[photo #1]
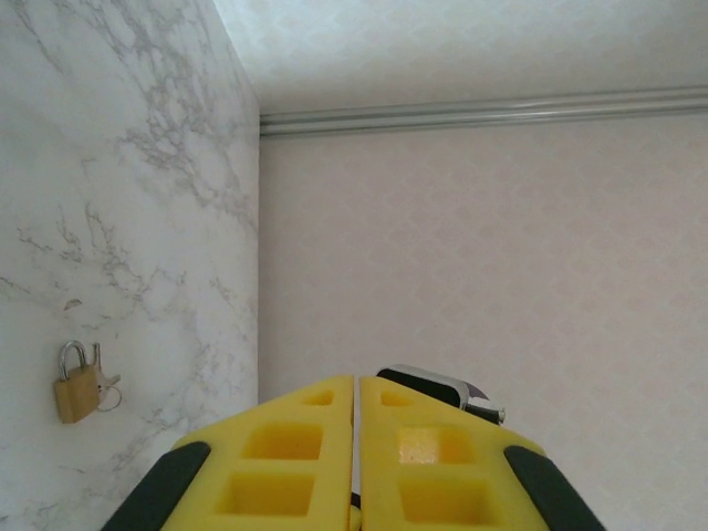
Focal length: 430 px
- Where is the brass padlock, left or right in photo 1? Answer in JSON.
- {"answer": "left"}
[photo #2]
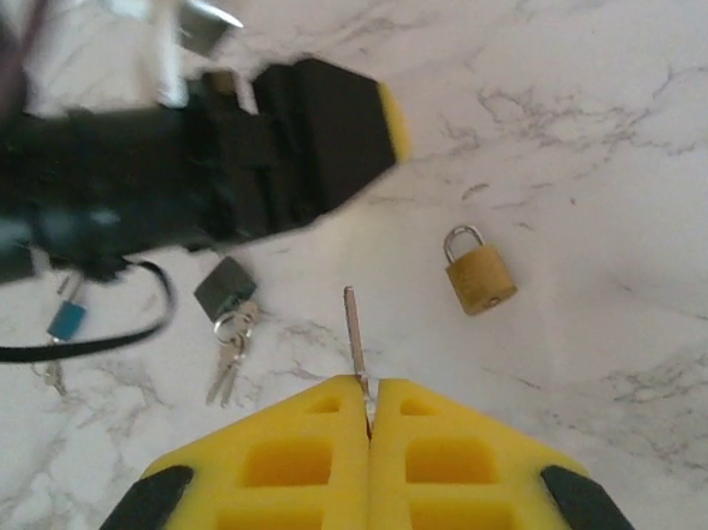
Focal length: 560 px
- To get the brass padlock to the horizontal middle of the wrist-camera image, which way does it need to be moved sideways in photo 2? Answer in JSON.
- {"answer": "left"}
